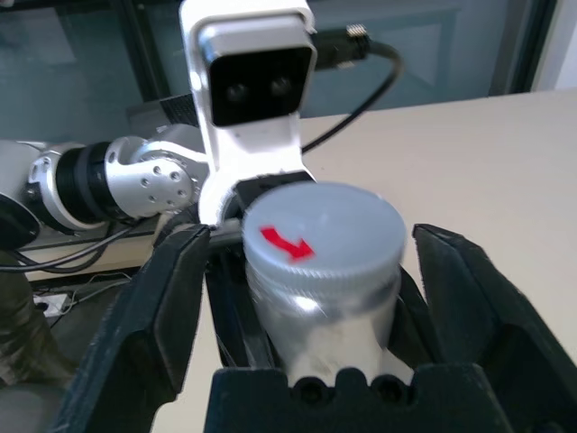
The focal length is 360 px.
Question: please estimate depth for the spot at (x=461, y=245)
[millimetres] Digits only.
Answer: 98

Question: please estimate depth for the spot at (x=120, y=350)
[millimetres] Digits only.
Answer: 71

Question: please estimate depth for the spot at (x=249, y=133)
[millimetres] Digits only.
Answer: 165

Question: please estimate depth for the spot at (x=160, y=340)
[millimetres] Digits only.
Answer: 79

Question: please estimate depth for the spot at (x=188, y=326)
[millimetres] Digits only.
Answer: 101

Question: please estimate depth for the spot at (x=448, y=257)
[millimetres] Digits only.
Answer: 99

